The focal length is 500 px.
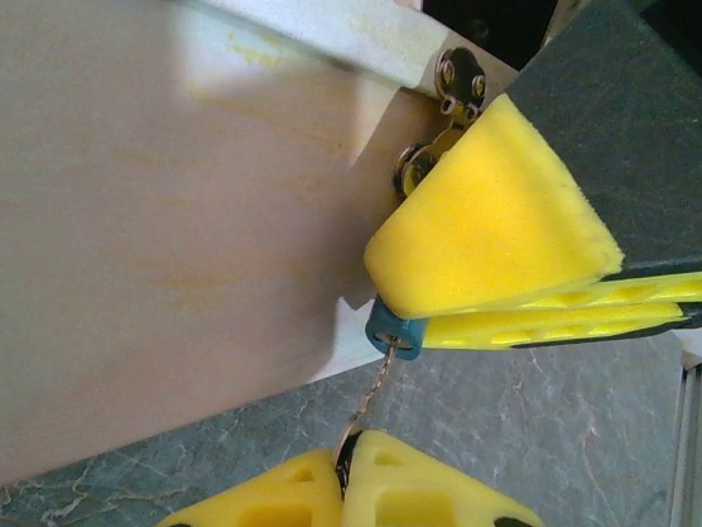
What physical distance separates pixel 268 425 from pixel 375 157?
0.512 ft

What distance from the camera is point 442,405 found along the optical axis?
0.295 meters

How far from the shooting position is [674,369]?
0.553 meters

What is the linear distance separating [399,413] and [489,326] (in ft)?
0.595

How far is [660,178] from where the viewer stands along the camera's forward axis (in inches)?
2.59

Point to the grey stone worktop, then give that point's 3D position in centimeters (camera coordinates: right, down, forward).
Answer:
(547, 417), at (13.9, 10.9, 35.1)

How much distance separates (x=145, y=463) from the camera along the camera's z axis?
0.590 feet

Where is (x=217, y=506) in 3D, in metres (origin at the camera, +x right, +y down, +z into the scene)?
(-0.019, 0.034, 0.069)

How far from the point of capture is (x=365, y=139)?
9.9 cm

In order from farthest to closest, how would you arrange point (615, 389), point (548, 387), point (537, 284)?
point (615, 389)
point (548, 387)
point (537, 284)

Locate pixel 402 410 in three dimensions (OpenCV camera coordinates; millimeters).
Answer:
(28, 81, 274)

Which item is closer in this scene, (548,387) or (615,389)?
(548,387)

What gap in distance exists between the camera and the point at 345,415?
24.9 centimetres

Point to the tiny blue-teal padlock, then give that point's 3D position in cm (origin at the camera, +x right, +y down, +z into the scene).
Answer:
[395,333], at (0.8, 1.3, 9.4)

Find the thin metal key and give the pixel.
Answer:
(373,393)

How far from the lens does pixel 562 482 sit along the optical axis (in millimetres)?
316

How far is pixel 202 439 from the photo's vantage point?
0.198 meters

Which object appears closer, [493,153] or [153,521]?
[493,153]

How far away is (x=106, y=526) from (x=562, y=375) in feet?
1.141
